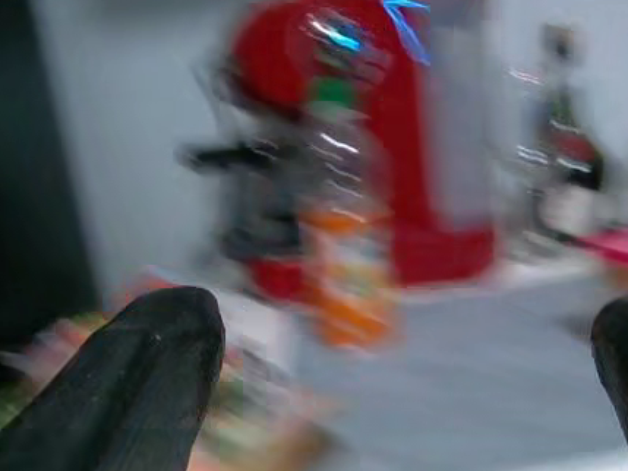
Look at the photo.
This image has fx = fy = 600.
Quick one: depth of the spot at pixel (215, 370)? 0.099 meters or so.
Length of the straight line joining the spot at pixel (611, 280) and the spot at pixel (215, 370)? It comes to 0.304 meters.
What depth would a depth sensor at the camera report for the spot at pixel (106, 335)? That's 0.078 meters.
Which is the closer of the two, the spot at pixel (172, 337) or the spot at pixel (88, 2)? I'd say the spot at pixel (172, 337).
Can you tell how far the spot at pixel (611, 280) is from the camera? 0.335 meters.
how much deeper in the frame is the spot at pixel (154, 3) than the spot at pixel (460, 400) Looks like 0.545 meters.
